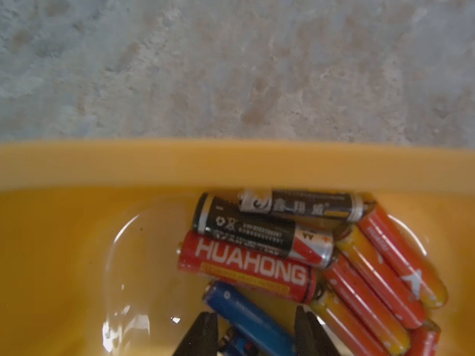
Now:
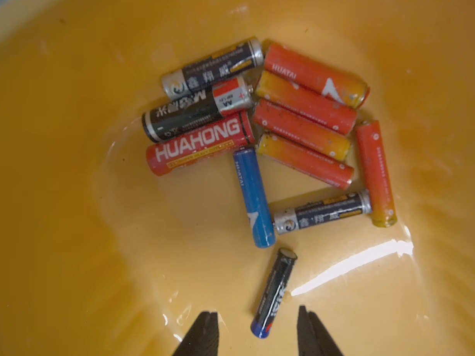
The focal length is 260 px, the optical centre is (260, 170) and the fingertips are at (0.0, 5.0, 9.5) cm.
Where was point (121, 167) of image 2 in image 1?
[134, 236]
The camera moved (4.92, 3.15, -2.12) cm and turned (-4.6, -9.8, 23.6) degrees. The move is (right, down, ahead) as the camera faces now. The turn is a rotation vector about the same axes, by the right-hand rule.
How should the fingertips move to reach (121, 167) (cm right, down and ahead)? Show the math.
Match in image 1: (134, 236)
Lens distortion: small
Without the rotation = (134, 236) rotated by (4.6, 9.8, -23.6) degrees = (215, 244)
Shift in x = 215 − 121 = 94 px
Pixels from centre = 215 − 260 = -45 px
Depth = (focal length × move right − pixels from centre × move ahead) / shift = (260 × 4.92 − (-45) × (-2.12)) / 94 = (1279.2 − 95.4) / 94 = 1183.8 / 94 = 12.6 cm
Right of the camera = (x − centre x) × depth / focal length = (121 − 260) × 12.6 / 260 = -6.7 cm
Down from the camera = (y − centre y) × depth / focal length = (167 − 170) × 12.6 / 260 = -0.1 cm
Offset = (right, down, depth) − fingertips = (-6.7, -0.1, 12.6) − (0.0, 5.0, 9.5) = (-6.7, -5.1, 3.1) cm
Between the fingers? no
